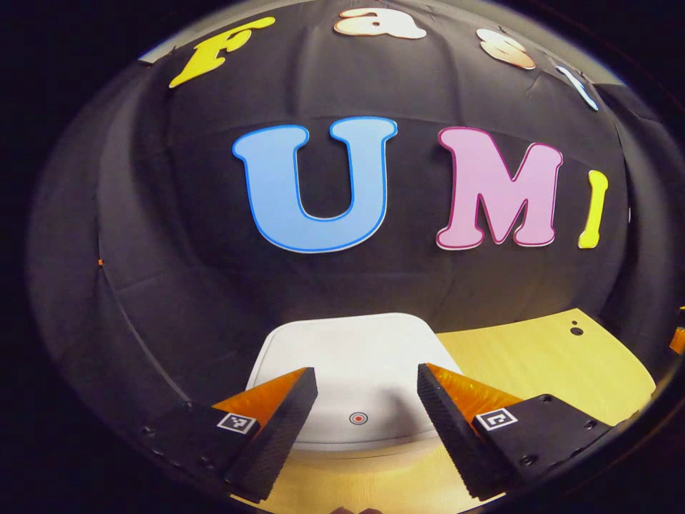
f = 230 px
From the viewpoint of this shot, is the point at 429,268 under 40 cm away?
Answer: no
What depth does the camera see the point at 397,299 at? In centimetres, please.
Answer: Looks like 55.3 cm.
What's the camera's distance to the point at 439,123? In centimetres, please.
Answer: Somewhere near 36.7 cm.
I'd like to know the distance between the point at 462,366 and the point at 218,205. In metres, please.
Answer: ~0.745 m
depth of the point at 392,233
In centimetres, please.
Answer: Maybe 47.4 cm.
